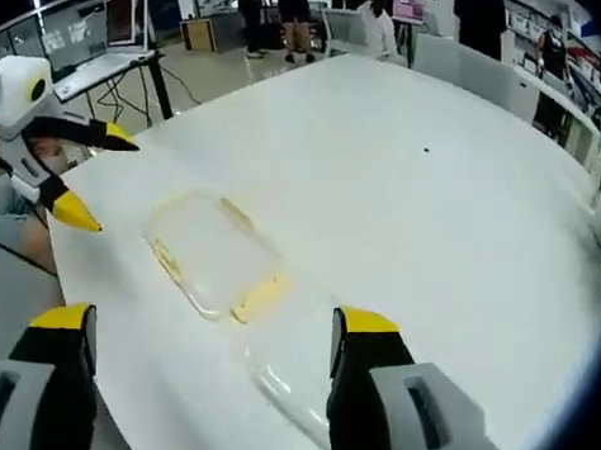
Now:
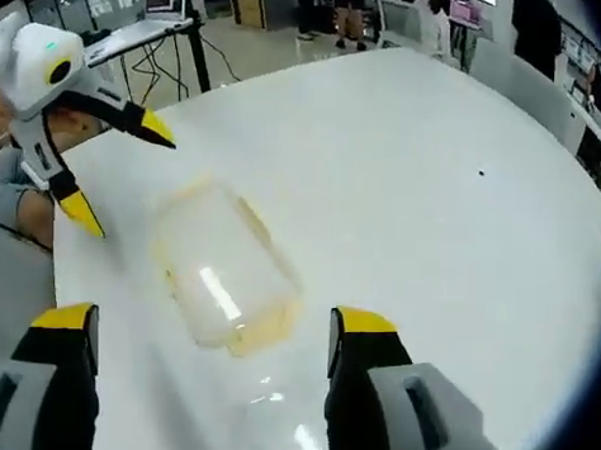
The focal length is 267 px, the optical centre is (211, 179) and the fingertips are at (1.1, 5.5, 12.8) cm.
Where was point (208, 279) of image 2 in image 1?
[205, 267]
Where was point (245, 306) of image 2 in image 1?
[240, 282]
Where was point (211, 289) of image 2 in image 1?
[209, 274]
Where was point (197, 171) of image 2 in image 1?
[178, 183]
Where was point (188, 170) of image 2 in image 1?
[170, 182]
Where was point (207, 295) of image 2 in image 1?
[206, 279]
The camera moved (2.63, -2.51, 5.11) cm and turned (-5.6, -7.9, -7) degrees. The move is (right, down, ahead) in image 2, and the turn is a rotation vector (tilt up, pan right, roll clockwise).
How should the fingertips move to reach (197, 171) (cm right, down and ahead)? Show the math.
Same point in image 1: (178, 183)
Lens distortion: small
With the camera's turn undone = (178, 183) rotated by (5.6, 7.9, 7) degrees = (216, 155)
Disparity in x = 216 - 197 = 19 px
Pixels from centre = 216 - 211 = 5 px
Depth = (focal length * move right - pixels from centre * move ahead) / disparity = (267 * 2.63 - 5 * 5.11) / 19 = (702.21 - 25.55) / 19 = 676.66 / 19 = 35.6 cm
Right of the camera = (x - centre x) * depth / focal length = (197 - 211) * 35.6 / 267 = -1.9 cm
Down from the camera = (y - centre y) * depth / focal length = (171 - 179) * 35.6 / 267 = -1.1 cm
Offset = (right, down, depth) - fingertips = (-1.9, -1.1, 35.6) - (1.1, 5.5, 12.8) = (-3.0, -6.6, 22.8) cm
Between the fingers? no
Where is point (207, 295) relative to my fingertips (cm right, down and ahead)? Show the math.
Same point in image 1: (206, 279)
Lens distortion: small
With the camera's turn undone = (206, 279) rotated by (5.6, 7.9, 7) degrees = (232, 251)
Disparity in y = 251 - 295 = -44 px
Pixels from centre = 251 - 179 = 72 px
Depth = (focal length * move down - pixels from centre * move ahead) / disparity = (267 * (-2.51) - 72 * 5.11) / (-44) = (-670.17 - 367.92) / (-44) = -1038.09 / (-44) = 23.6 cm
Right of the camera ≈ -0.4 cm
Down from the camera ≈ 11.1 cm
Offset = (right, down, depth) - fingertips = (-0.4, 11.1, 23.6) - (1.1, 5.5, 12.8) = (-1.5, 5.6, 10.8) cm
Between the fingers? no
